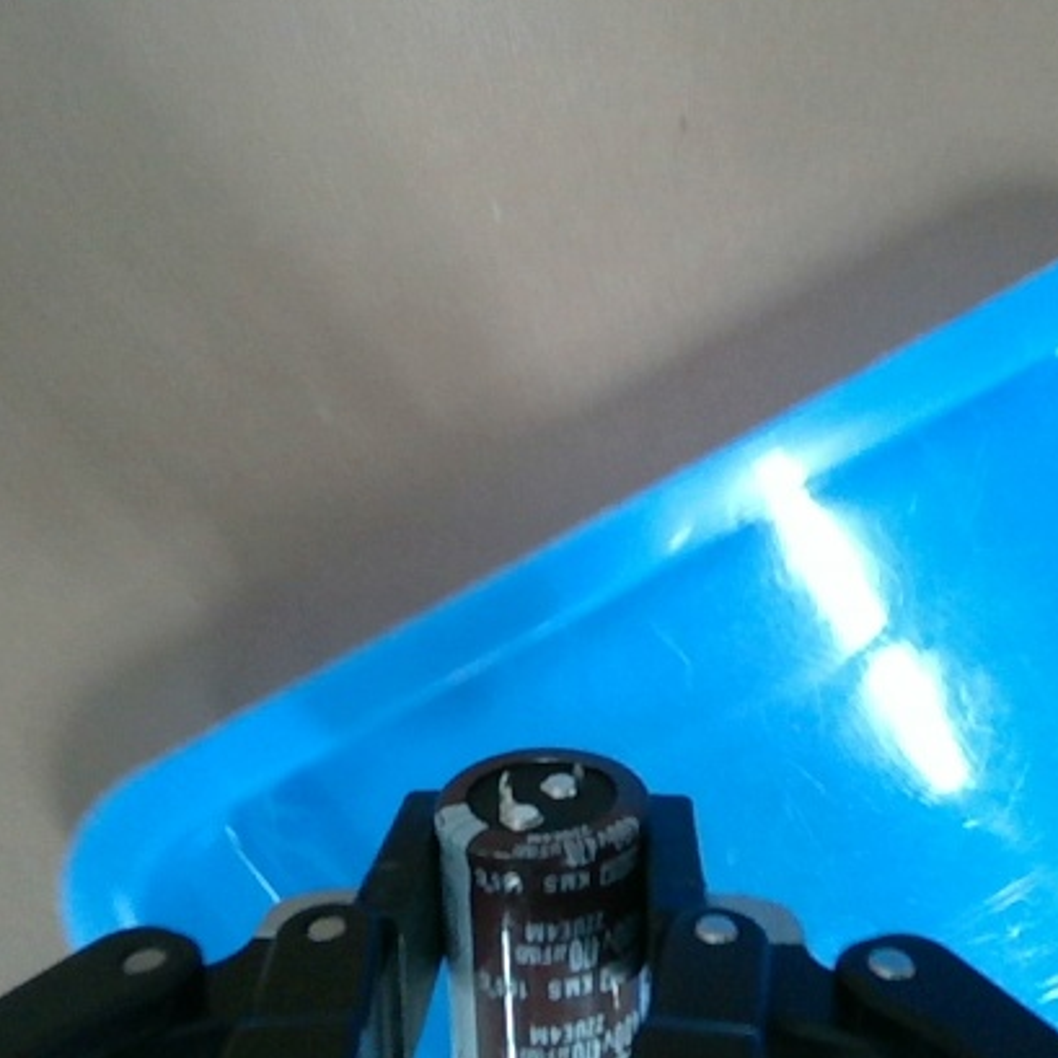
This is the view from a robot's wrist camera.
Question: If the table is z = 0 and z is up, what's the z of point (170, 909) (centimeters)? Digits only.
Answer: 2.5

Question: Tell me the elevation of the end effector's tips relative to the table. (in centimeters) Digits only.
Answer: 5.9

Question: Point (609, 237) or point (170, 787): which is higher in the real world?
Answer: point (170, 787)

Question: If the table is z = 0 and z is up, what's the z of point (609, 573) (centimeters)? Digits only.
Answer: 3.2

